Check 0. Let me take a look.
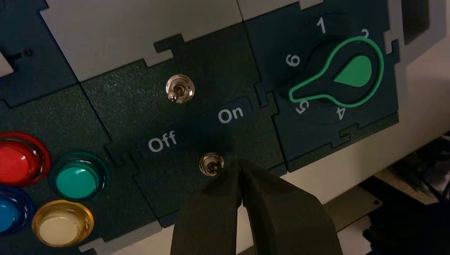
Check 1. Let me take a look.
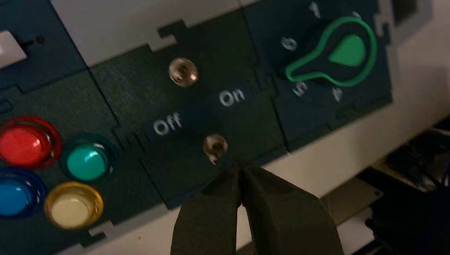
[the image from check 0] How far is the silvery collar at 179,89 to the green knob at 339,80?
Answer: About 3.8 in.
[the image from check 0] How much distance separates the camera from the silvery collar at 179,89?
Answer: About 5.5 in.
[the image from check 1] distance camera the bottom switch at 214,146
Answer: About 6.4 in.
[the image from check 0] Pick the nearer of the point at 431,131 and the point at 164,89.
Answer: The point at 164,89.
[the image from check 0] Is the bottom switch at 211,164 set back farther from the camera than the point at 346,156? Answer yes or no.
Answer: No.
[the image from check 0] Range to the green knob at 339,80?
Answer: About 5.4 in.
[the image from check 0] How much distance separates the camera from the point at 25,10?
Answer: About 4.5 in.
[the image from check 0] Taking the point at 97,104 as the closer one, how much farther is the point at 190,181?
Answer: About 1.0 in.
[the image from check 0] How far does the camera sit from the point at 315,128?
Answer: About 6.6 in.
